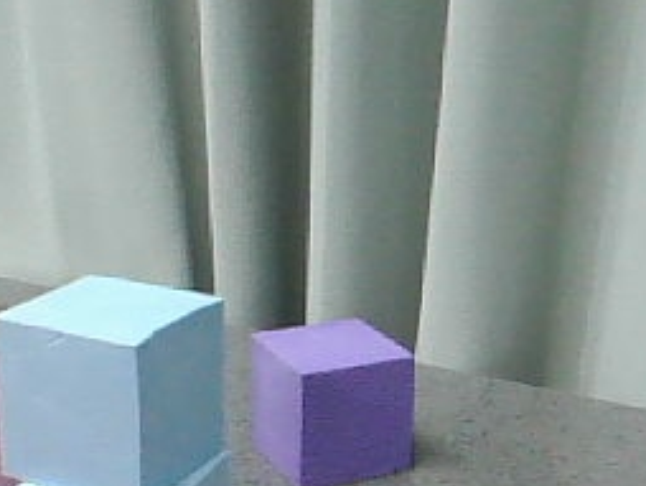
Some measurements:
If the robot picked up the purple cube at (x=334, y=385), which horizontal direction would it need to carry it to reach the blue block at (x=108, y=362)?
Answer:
left
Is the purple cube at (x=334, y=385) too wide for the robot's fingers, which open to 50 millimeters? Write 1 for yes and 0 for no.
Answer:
1
